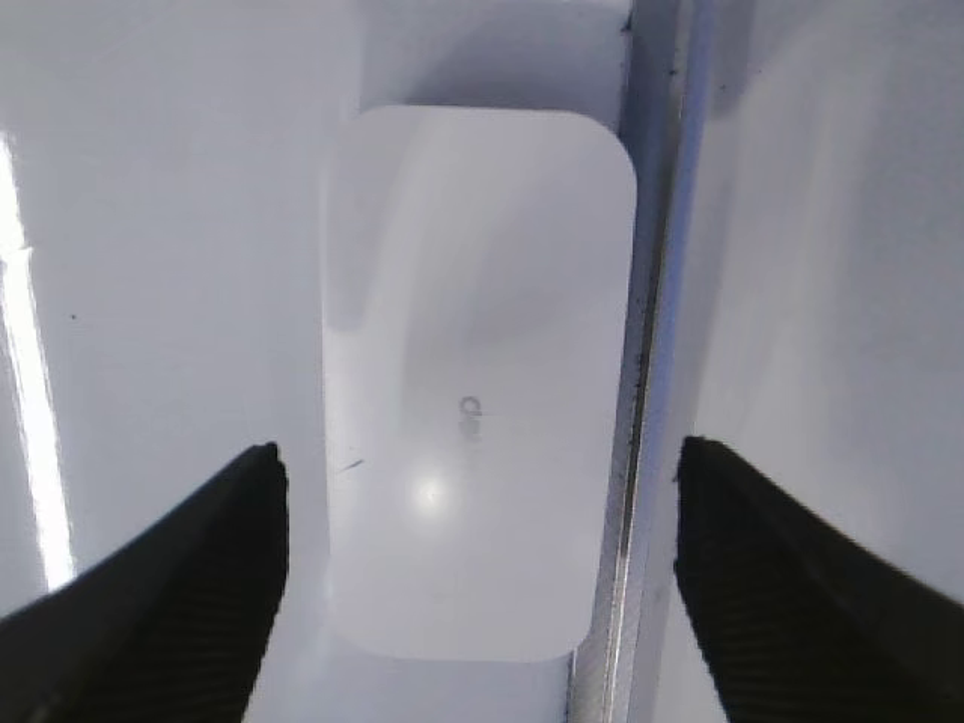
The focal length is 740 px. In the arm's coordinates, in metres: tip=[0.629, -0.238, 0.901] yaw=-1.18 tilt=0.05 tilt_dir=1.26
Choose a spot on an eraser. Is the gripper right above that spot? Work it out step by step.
Eraser: at (475, 302)
Spot straight below the gripper: (482, 383)
Error right in the image ≈ -0.001 m
Error up in the image ≈ 0.018 m
Image right, in the arm's axes = (cos(yaw), sin(yaw)) = (cos(-1.18), sin(-1.18)) = (0.381, -0.925)
Image up, in the arm's axes = (-sin(yaw), cos(yaw)) = (0.925, 0.381)
Move = error right × image right + error up × image up = -0.001 × (0.381, -0.925) + 0.018 × (0.925, 0.381) = (0.016, 0.008) m
Goal = tip + move = (0.629, -0.238) + (0.016, 0.008) = (0.645, -0.230) m
Length of the move = √(0.016² + 0.008²) = 0.018 m
Lined up (within 0.02 m)? 0.018 < 0.02, so yes
